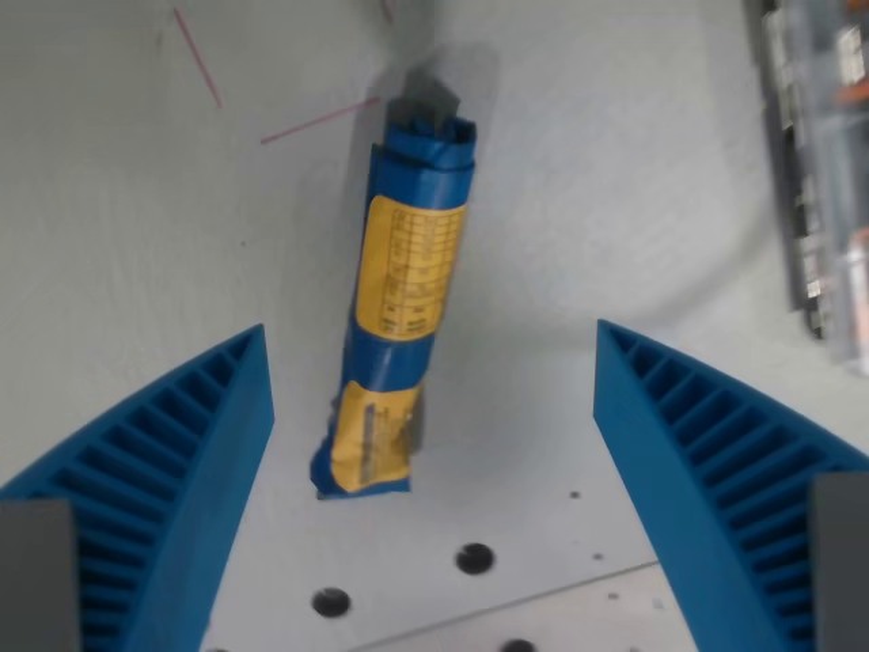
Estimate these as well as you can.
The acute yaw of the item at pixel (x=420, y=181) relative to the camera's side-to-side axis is 80 degrees.
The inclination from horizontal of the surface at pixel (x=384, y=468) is 27 degrees.
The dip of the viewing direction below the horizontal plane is 64 degrees.
